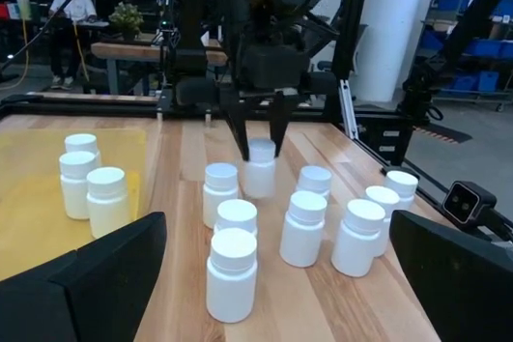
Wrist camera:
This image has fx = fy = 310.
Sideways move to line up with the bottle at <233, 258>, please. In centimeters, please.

left by 2.5

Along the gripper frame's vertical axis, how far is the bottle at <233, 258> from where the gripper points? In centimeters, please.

down by 8.1

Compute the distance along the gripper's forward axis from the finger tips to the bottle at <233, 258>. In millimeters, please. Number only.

94

